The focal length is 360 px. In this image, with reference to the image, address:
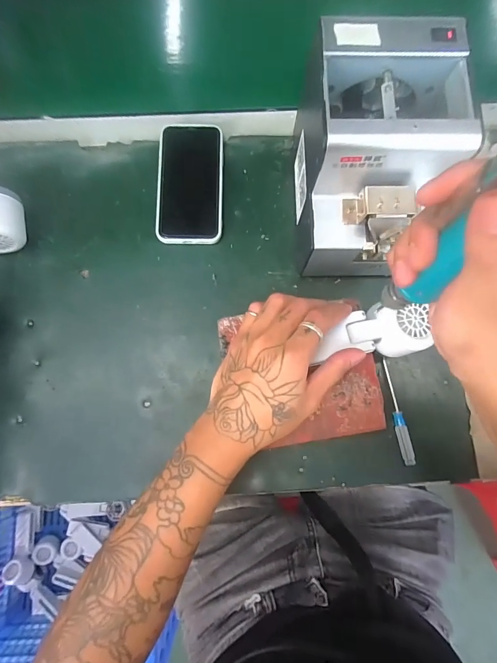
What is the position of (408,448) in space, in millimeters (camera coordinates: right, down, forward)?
(162, 118, 360)

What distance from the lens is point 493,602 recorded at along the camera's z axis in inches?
41.02

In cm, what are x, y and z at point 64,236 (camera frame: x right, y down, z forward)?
(-21.1, -10.9, 41.0)

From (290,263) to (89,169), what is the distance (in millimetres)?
265

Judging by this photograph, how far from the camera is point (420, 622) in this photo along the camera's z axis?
0.409 meters

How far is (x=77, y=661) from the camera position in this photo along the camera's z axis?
25.6cm

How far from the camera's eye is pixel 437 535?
0.489 m

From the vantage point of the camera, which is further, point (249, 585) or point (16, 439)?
point (249, 585)

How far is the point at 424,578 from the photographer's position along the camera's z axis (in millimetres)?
464

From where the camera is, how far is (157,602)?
277 millimetres

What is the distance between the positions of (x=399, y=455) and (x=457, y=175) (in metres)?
0.280

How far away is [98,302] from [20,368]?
0.105 m

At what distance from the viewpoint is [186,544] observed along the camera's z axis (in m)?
0.285

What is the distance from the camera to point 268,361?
28.1 centimetres

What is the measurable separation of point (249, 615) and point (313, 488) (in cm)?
20.8

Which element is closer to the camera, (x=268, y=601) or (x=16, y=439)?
(x=16, y=439)

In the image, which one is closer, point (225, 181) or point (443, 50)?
point (443, 50)

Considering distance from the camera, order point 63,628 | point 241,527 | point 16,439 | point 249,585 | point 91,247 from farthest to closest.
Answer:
point 241,527
point 249,585
point 91,247
point 16,439
point 63,628

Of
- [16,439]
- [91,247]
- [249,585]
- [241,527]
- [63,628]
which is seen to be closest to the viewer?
[63,628]

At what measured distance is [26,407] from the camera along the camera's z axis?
0.371 m

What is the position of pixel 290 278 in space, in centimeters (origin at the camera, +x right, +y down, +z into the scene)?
(4.7, -5.9, 40.4)

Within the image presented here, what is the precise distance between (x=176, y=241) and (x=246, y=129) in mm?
168

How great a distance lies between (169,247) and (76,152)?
0.544 feet
